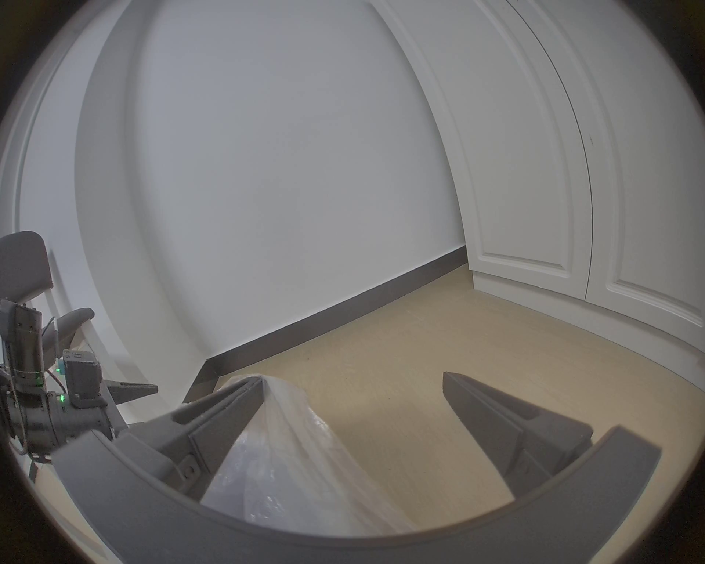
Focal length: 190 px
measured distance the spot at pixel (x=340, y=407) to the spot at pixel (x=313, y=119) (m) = 0.887
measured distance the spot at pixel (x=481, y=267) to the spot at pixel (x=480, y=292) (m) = 0.112
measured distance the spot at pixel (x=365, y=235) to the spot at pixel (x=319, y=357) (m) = 0.465
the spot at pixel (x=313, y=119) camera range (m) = 0.536
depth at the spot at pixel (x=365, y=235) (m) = 0.698
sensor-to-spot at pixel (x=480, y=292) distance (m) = 0.627
